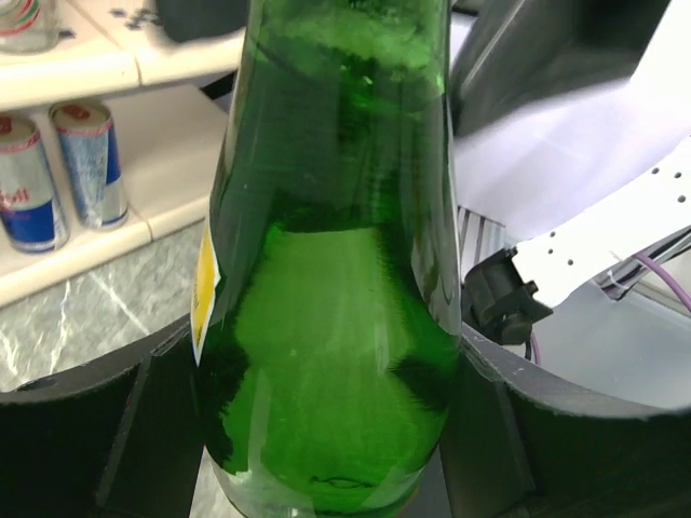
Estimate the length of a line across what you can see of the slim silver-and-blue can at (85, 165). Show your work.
Real size ≈ 4.8 cm
Endpoints: (68, 171), (117, 156)
Size in pixels = √((117 - 68)² + (171 - 156)²) = 51 px
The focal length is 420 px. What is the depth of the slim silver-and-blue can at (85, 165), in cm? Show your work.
Distance from the camera = focal length × real size / size in pixels = 420 × 4.8 / 51 = 39.5 cm
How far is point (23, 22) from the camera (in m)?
0.295
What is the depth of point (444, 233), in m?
0.077
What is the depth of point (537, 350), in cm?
52.7
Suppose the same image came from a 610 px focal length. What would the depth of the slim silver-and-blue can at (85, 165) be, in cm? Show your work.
Distance from the camera = focal length × real size / size in pixels = 610 × 4.8 / 51 = 57.4 cm
